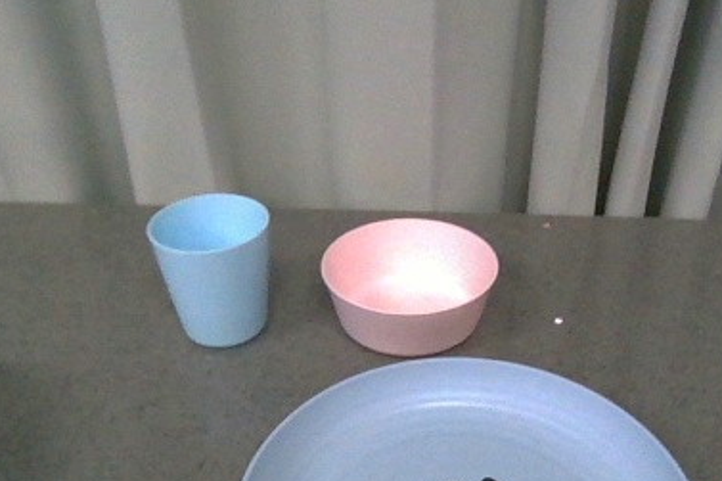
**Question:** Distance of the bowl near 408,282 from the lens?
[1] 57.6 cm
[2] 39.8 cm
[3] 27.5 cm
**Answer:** [1] 57.6 cm

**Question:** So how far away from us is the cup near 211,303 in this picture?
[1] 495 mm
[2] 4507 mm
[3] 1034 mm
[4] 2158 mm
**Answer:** [1] 495 mm

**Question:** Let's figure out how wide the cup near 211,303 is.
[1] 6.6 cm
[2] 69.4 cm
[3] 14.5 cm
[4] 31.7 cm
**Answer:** [1] 6.6 cm

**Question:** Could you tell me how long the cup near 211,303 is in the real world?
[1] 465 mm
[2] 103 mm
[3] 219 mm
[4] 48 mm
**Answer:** [2] 103 mm

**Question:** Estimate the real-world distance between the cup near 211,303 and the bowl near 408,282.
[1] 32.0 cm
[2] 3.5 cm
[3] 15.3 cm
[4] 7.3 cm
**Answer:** [3] 15.3 cm

